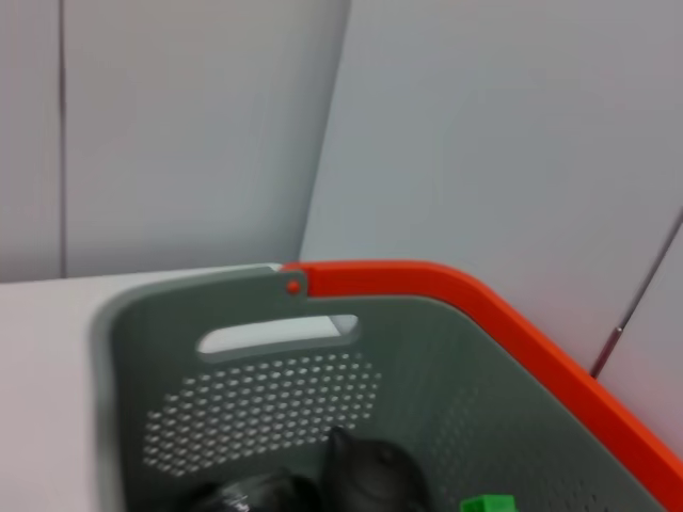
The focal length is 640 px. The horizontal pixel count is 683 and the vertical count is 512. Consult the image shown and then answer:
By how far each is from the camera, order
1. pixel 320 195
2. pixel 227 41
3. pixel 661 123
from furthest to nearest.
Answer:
pixel 320 195, pixel 227 41, pixel 661 123

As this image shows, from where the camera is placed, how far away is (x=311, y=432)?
47.8 cm

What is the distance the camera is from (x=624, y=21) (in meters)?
0.365

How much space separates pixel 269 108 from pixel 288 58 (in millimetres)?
54

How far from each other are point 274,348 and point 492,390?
0.144 m

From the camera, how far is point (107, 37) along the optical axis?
1.841 ft

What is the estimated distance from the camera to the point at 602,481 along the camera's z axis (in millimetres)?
355

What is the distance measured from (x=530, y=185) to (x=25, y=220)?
0.471 meters

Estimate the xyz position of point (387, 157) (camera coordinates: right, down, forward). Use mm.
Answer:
(36, -91, 581)

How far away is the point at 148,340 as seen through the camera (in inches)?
14.06

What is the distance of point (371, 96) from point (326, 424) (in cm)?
29.7

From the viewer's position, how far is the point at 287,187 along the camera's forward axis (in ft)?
2.391

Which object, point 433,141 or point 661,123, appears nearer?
point 661,123

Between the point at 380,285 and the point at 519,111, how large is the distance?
0.154 meters

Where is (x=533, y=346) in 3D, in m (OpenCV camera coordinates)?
(0.110, 0.052, 0.386)

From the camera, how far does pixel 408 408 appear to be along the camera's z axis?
1.602 feet

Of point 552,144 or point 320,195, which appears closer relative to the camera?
point 552,144

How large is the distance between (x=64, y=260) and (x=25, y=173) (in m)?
0.103

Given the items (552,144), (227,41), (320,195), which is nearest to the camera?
(552,144)

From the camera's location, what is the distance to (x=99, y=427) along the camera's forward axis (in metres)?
0.269

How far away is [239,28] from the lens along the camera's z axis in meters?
0.602

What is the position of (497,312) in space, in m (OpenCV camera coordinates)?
(0.094, 0.033, 0.406)

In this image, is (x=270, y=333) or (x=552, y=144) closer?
(x=552, y=144)
